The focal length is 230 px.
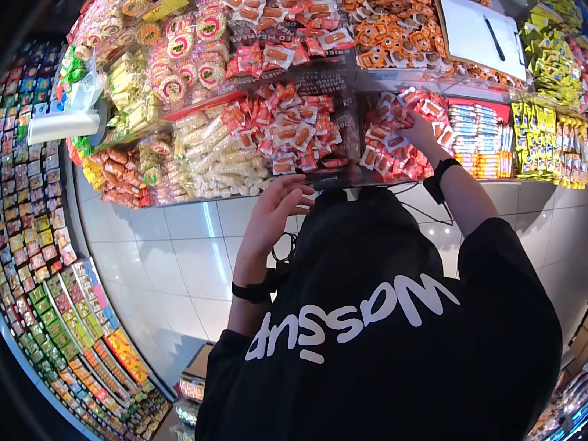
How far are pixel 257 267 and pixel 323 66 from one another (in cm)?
46.6

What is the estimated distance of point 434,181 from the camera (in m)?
0.43

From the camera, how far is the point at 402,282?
234 millimetres

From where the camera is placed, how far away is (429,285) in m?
0.22

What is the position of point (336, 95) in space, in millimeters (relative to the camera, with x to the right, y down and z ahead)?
(112, -343, 546)

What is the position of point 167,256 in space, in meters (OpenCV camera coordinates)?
(-1.226, 0.342, 1.930)

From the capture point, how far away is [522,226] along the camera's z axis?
123.9 cm

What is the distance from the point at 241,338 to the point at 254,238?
0.572ft

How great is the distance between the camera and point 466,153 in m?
0.56

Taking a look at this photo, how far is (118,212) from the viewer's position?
1860 mm

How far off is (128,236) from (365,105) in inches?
97.48

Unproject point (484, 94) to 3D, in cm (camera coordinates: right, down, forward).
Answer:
(62.1, -42.4, 45.7)

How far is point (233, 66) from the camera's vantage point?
43.3cm

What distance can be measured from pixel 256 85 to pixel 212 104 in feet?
0.53

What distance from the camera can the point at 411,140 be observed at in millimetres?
480

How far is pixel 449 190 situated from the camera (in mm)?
377
